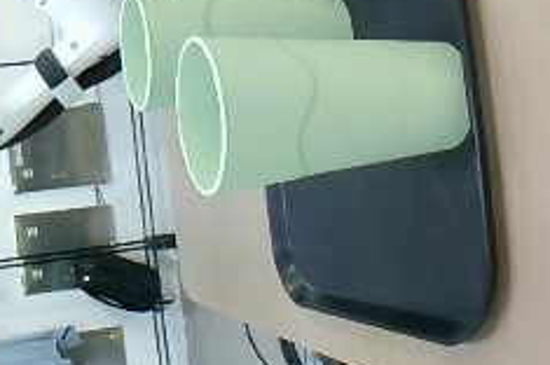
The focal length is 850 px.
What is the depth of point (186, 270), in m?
1.16
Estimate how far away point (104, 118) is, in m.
4.37
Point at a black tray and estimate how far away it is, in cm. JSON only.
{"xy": [380, 246], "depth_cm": 61.1}
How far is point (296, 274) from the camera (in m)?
0.76
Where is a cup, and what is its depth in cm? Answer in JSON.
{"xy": [272, 108], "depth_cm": 42.8}
